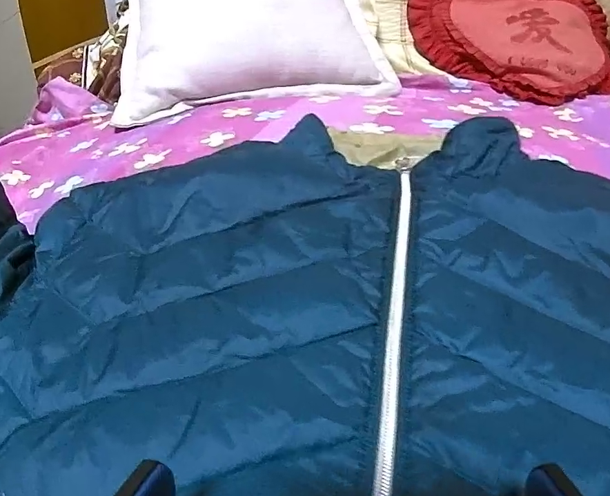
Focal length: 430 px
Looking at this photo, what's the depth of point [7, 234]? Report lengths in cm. About 26 centimeters from the camera.
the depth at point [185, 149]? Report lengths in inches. 17 inches, roughly.
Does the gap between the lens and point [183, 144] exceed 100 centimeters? No
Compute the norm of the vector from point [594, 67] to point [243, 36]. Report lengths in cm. Just about 64 centimeters.
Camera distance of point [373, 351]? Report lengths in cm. Roughly 17 centimeters from the viewpoint.
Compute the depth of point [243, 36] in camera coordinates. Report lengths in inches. About 22 inches from the camera.
